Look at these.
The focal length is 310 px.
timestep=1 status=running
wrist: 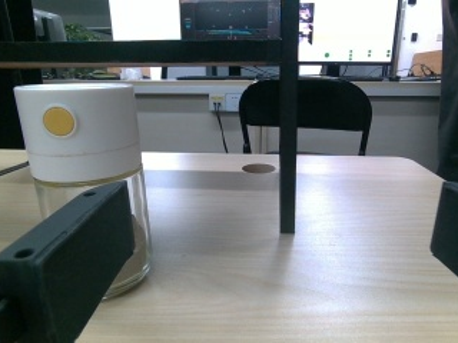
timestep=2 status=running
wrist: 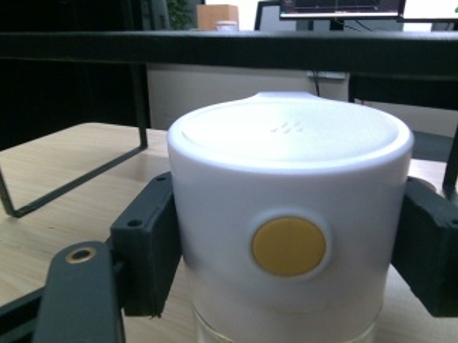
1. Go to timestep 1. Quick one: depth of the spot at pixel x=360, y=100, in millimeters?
About 944 millimeters from the camera.
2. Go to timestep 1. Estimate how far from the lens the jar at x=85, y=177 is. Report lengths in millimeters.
I'd estimate 182 millimeters.
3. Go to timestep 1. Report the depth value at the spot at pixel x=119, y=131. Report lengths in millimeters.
Depth: 184 millimeters.
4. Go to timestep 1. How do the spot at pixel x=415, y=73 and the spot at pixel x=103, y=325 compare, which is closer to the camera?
The spot at pixel x=103, y=325 is closer.
